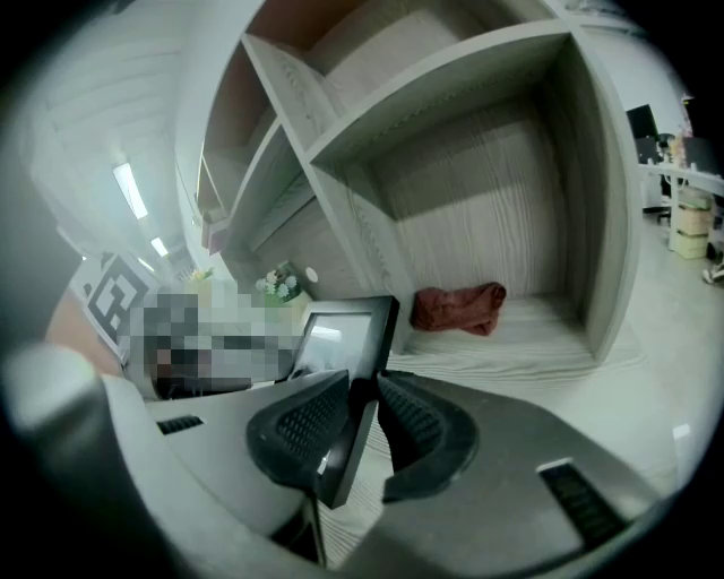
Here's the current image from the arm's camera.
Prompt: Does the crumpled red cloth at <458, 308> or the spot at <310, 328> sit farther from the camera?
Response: The crumpled red cloth at <458, 308>.

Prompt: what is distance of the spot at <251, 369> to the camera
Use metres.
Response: 0.116 m.

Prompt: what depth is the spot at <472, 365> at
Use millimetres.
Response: 169 mm.

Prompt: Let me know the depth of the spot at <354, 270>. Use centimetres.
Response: 19.7 cm.

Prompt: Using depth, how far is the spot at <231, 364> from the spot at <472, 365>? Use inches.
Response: 9.5 in.

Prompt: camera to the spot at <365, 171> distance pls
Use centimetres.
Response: 22.7 cm.

